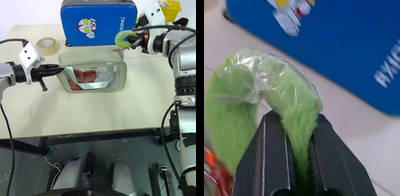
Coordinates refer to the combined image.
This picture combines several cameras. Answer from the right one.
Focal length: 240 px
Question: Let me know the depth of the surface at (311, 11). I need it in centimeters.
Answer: 33.8 cm

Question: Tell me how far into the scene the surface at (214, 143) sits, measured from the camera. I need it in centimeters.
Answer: 10.8 cm

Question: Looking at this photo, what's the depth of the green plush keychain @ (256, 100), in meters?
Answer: 0.093 m

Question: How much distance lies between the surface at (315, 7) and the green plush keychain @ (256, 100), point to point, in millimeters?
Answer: 271 mm

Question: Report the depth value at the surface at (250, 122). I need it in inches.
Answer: 4.0 in

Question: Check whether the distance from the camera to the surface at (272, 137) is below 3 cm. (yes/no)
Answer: no

